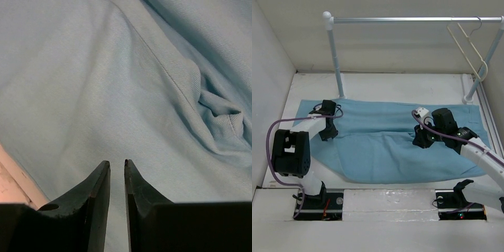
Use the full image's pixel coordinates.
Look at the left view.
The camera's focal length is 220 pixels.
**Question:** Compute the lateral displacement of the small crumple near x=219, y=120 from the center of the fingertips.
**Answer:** About 9.9 cm right, I think.

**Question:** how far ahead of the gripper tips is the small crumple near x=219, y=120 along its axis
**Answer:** 7.0 cm along the approach axis.

